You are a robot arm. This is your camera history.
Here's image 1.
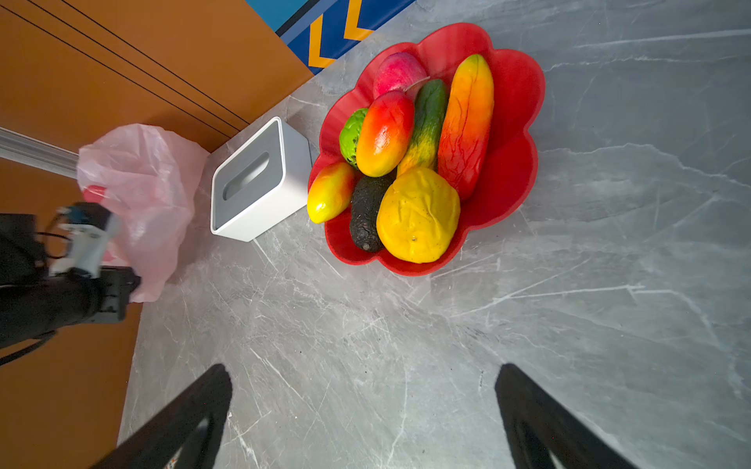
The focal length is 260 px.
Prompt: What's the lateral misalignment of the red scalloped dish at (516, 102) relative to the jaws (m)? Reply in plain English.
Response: My estimate is 0.136 m right.

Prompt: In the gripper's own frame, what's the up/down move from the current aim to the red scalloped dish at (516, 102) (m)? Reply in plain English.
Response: Nudge it 0.075 m up.

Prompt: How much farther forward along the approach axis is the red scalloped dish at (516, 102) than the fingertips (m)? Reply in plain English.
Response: Approx. 0.191 m.

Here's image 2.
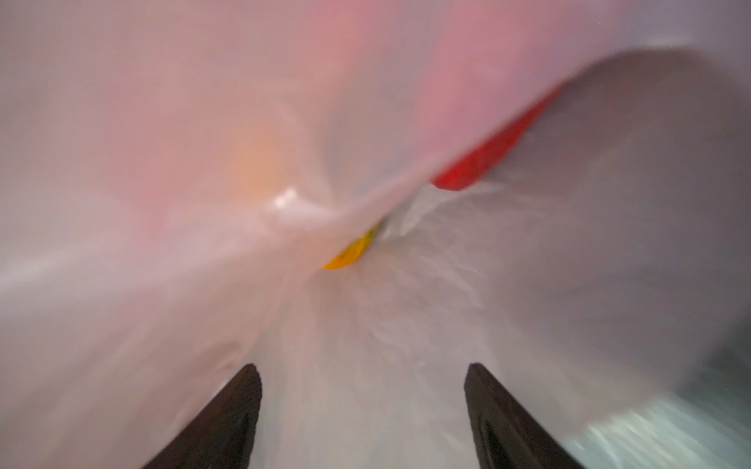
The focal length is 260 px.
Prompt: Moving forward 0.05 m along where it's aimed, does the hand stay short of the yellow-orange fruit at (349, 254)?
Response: Yep

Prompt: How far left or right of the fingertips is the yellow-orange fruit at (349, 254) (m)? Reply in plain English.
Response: About 0.011 m left, I think.

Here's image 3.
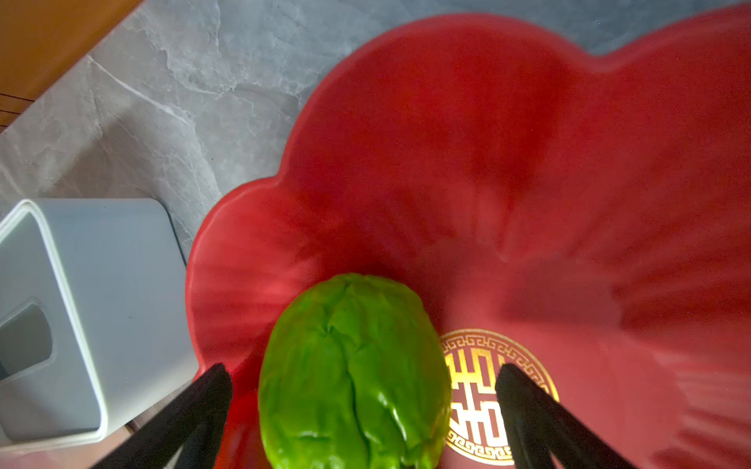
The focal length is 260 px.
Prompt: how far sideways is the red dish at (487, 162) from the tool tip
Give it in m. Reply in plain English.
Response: That's 0.042 m right.

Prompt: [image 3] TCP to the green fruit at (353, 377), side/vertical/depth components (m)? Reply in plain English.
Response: Move the gripper 0.003 m left, 0.016 m up and 0.011 m back.

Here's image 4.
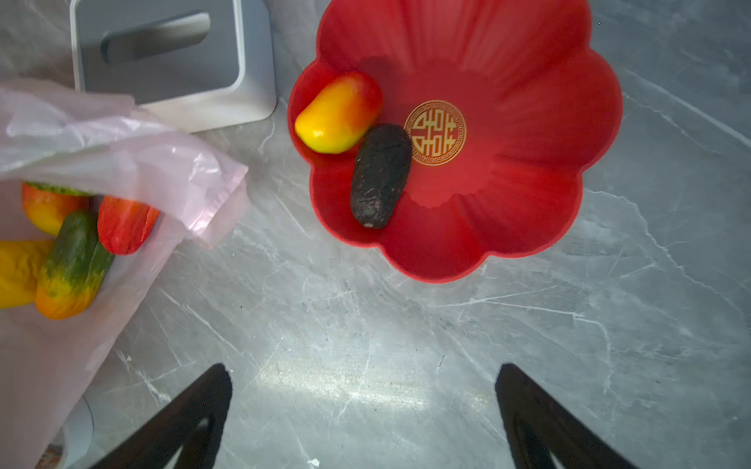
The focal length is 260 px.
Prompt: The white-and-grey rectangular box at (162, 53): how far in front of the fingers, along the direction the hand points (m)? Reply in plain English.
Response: About 0.225 m along the axis.

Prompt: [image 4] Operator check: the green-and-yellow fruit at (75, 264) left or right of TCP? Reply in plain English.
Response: The green-and-yellow fruit at (75, 264)? left.

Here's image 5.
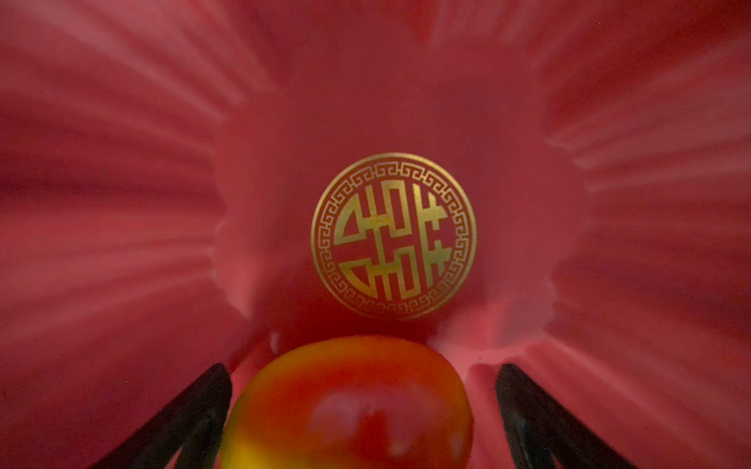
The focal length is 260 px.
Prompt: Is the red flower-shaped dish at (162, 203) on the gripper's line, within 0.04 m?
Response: Nope

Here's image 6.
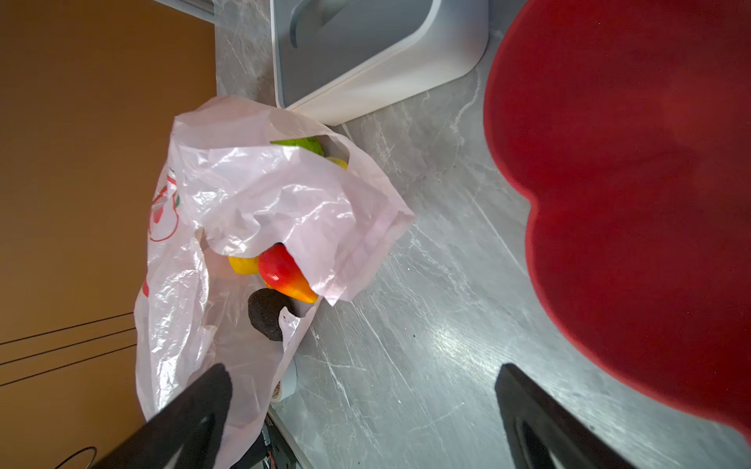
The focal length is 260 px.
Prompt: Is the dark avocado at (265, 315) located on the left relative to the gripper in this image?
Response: Yep

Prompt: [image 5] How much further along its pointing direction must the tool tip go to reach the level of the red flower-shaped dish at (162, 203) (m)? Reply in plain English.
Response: I'd say 0.022 m.

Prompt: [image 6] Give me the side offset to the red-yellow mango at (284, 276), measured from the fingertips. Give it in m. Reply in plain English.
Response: It's 0.087 m left.

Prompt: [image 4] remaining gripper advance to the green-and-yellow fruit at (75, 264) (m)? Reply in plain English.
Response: Roughly 0.179 m.

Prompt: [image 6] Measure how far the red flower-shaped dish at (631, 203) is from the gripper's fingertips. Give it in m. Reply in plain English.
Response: About 0.131 m.

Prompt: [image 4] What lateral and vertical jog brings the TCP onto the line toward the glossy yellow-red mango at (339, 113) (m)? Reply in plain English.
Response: About 0.019 m left and 0.069 m up.

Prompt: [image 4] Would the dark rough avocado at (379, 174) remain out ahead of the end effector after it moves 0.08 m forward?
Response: Yep

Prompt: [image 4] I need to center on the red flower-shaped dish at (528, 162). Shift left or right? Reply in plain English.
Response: I'd say right.

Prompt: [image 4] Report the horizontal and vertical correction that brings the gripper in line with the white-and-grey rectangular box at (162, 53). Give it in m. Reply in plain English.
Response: Roughly 0.185 m left and 0.113 m up.

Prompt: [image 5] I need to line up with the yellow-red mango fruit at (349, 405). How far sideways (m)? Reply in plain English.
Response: Looks like 0.004 m left.

